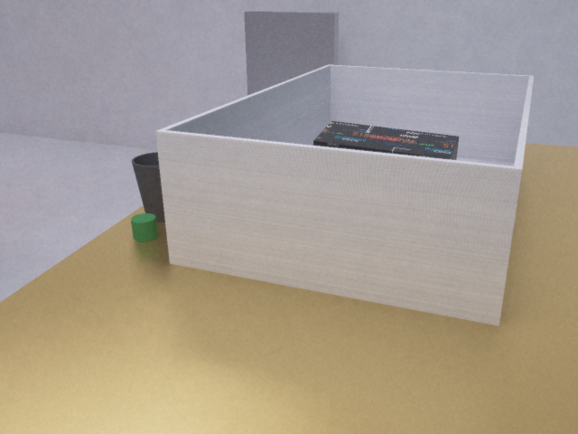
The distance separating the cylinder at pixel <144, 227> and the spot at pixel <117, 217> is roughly 2166 mm.
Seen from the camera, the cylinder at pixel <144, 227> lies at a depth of 781 mm.
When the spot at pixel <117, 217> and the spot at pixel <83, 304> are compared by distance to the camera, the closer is the spot at pixel <83, 304>.
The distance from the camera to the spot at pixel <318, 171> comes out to 600 mm.
